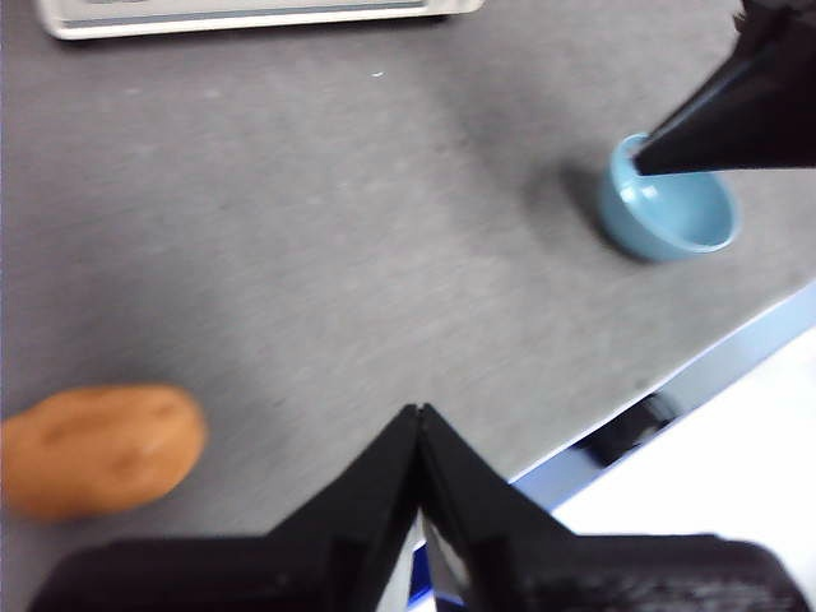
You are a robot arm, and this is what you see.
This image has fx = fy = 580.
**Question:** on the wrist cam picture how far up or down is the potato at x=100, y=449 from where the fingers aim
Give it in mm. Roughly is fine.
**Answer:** 87 mm down

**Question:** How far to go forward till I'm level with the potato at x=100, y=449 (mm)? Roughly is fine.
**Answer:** 127 mm

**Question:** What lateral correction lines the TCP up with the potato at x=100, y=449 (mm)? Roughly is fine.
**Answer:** 150 mm left

